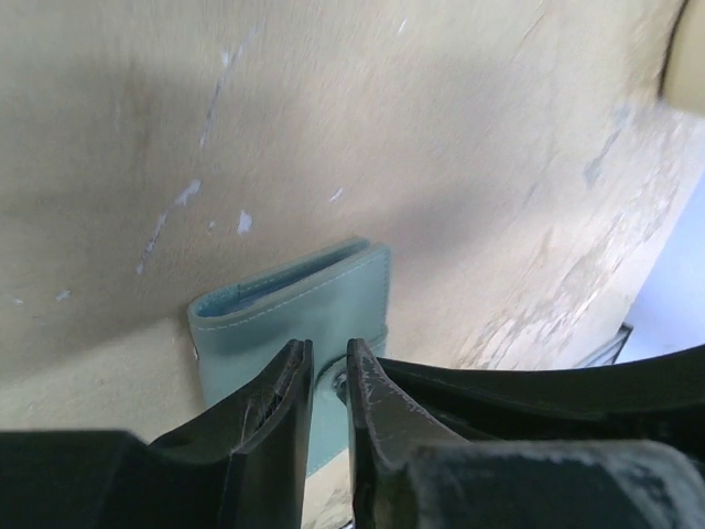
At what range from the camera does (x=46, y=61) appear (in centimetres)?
9.6

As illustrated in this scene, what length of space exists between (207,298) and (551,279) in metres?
0.296

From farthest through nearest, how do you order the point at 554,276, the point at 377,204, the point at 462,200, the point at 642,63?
the point at 554,276
the point at 642,63
the point at 462,200
the point at 377,204

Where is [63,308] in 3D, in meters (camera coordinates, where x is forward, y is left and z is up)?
(0.122, 0.075, -0.011)

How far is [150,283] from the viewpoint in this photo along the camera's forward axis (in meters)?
0.136

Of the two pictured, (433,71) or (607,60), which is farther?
(607,60)

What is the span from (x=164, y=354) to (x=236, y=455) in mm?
102

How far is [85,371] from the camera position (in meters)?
0.134

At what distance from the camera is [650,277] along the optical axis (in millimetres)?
641

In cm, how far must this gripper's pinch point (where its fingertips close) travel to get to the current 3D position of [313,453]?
7.2

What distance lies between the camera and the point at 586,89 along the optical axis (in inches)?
10.31

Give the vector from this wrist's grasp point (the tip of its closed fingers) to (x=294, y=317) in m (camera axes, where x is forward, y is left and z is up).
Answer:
(0.009, 0.012, 0.009)

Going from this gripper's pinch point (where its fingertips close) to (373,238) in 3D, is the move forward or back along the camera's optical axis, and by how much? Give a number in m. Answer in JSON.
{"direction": "forward", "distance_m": 0.048}

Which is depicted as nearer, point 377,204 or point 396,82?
point 396,82

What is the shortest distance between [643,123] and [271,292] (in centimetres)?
32.6

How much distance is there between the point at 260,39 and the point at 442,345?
0.212 meters

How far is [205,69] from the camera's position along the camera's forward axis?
118mm

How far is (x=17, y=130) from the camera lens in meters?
0.098

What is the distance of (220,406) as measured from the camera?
0.293 feet

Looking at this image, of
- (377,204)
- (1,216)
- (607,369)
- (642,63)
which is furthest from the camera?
(642,63)

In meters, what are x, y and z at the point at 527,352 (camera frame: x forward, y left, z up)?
(0.413, -0.153, -0.077)

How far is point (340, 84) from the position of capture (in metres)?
0.148

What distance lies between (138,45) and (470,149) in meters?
0.147

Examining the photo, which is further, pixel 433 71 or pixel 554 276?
pixel 554 276

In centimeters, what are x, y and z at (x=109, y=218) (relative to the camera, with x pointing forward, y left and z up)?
(12.0, 6.1, 1.2)

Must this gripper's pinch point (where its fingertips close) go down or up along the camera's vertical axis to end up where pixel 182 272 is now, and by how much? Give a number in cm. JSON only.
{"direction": "up", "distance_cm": 2.4}

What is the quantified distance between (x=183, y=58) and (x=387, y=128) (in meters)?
0.078
